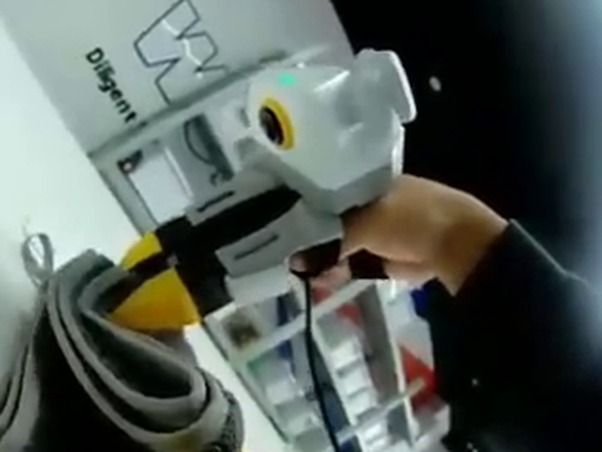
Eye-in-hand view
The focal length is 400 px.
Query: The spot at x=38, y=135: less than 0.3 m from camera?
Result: no
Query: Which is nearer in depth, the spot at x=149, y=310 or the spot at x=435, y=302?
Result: spot at x=149, y=310
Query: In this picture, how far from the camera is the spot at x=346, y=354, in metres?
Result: 3.05
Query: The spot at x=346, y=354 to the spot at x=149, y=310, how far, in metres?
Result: 3.04
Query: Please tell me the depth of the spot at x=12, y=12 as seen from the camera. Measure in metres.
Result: 1.69
